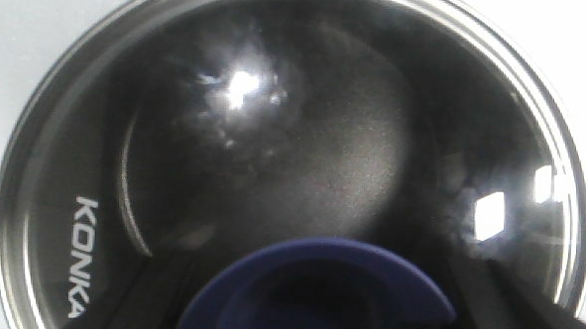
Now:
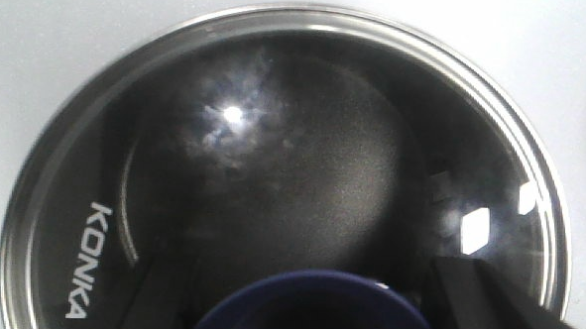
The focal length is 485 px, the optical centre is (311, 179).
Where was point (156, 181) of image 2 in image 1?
[157, 141]
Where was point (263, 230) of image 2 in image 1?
[272, 198]
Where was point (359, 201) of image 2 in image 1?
[376, 169]
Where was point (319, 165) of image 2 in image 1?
[334, 129]
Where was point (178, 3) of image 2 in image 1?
out of view
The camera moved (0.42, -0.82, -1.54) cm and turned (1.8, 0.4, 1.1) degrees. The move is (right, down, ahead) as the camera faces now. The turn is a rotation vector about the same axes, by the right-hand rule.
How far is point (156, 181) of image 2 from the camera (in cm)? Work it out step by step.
Match in image 1: (157, 141)
Lens distortion: small
With the camera's turn undone = (157, 141) rotated by (-1.8, -0.4, -1.1) degrees = (153, 159)
Parallax in y = 159 − 181 = -22 px
Pixels from centre = 159 − 179 = -20 px
Depth = (focal length × move down − pixels from centre × move ahead) ÷ parallax = (485 × (-0.82) − (-20) × (-1.54)) ÷ (-22) = (-397.7 − 30.8) ÷ (-22) = -428.5 ÷ (-22) = 19.5 cm
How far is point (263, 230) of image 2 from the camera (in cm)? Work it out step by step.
Match in image 1: (272, 198)
Lens distortion: small
With the camera's turn undone = (272, 198) rotated by (-1.8, -0.4, -1.1) degrees = (269, 214)
Parallax in y = 214 − 230 = -16 px
Pixels from centre = 214 − 179 = 35 px
Depth = (focal length × move down − pixels from centre × move ahead) ÷ parallax = (485 × (-0.82) − 35 × (-1.54)) ÷ (-16) = (-397.7 − (-53.9)) ÷ (-16) = -343.8 ÷ (-16) = 21.5 cm
